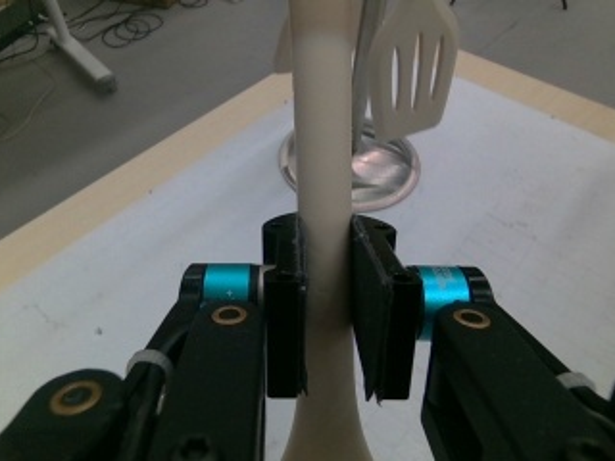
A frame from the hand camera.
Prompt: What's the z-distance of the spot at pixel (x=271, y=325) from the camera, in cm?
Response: About 7.6 cm.

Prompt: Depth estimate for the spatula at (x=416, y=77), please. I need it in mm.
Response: About 317 mm.

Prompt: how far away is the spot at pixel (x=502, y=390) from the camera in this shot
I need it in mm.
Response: About 54 mm.

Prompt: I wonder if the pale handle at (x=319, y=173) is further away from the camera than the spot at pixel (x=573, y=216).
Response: No.

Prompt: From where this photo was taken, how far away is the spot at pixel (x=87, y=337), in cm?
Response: About 31.4 cm.

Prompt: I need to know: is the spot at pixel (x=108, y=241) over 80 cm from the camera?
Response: No.

